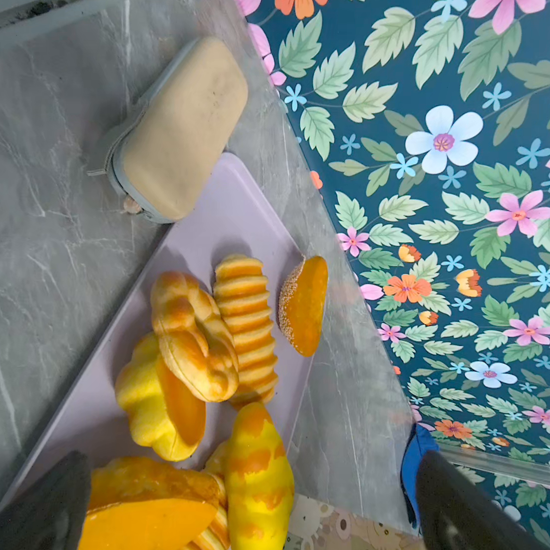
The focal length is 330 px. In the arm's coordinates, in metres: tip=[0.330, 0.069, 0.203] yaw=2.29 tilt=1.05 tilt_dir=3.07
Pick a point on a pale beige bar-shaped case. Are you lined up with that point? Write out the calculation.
Pale beige bar-shaped case: pixel (157, 156)
Where the gripper would land, going straight down: (17, 405)
Error right in the picture ≈ 0.054 m
Error up in the picture ≈ 0.164 m
Picture right, in the arm's axes = (cos(yaw), sin(yaw)) = (cos(2.29), sin(2.29)) = (-0.659, 0.752)
Picture up, in the arm's axes = (-sin(yaw), cos(yaw)) = (-0.752, -0.659)
Move = error right * picture right + error up * picture up = 0.054 * (-0.659, 0.752) + 0.164 * (-0.752, -0.659) = (-0.159, -0.067) m
Goal = tip + move = (0.330, 0.069) + (-0.159, -0.067) = (0.171, 0.002) m
Distance to move = sqrt((-0.159)^2 + (-0.067)^2) = 0.173 m
Lined up (within 0.02 m)? 0.173 >= 0.02, so no
